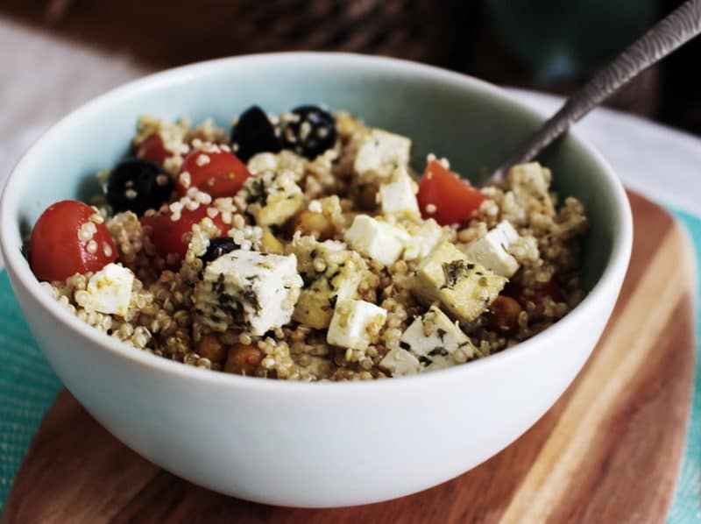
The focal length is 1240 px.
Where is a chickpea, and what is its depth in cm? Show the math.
Position in the image: (314, 224)
Opposite edges: (294, 217), (333, 232)
Span in pixels = sqrt((333 - 294)**2 + (232 - 217)**2) = 42 px
Real span ~ 1.0 cm
Depth = focal length * real span / span in pixels = 1240 * 1.0 / 42 = 29.5 cm
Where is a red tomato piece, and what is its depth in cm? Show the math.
Position in the image: (69, 242)
Opposite edges: (29, 255), (107, 230)
Span in pixels = sqrt((107 - 29)**2 + (255 - 230)**2) = 82 px
Real span ~ 1.9 cm
Depth = focal length * real span / span in pixels = 1240 * 1.9 / 82 = 28.7 cm
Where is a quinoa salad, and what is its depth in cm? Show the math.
Position in the image: (310, 250)
Opposite edges: (30, 241), (577, 263)
Span in pixels = sqrt((577 - 30)**2 + (263 - 241)**2) = 547 px
Real span ~ 13.2 cm
Depth = focal length * real span / span in pixels = 1240 * 13.2 / 547 = 29.9 cm
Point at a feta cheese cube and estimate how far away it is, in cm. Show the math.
Position in the image: (248, 291)
Opposite edges: (194, 301), (301, 281)
Span in pixels = sqrt((301 - 194)**2 + (301 - 281)**2) = 109 px
Real span ~ 2.4 cm
Depth = focal length * real span / span in pixels = 1240 * 2.4 / 109 = 27.3 cm
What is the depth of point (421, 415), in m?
0.251
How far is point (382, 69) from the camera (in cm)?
36.2
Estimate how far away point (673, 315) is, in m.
0.358
